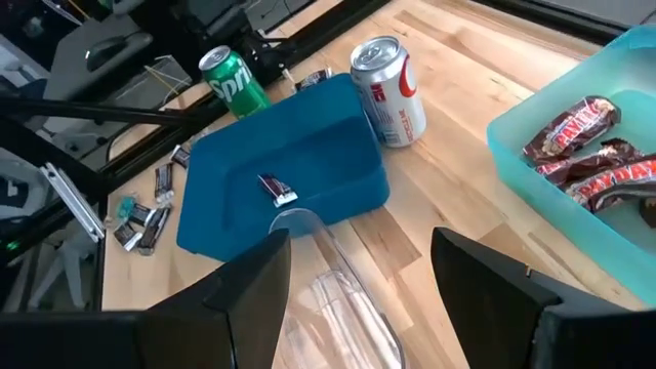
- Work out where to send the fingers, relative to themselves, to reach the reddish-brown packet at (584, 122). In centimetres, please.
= right: 22.5, then up: 0.1, then forward: 21.8
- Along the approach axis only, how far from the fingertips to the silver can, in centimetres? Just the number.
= 25.4
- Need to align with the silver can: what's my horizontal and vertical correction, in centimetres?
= right: 3.5, then up: 4.6
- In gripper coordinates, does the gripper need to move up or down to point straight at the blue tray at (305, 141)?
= down
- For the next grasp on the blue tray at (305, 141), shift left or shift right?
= left
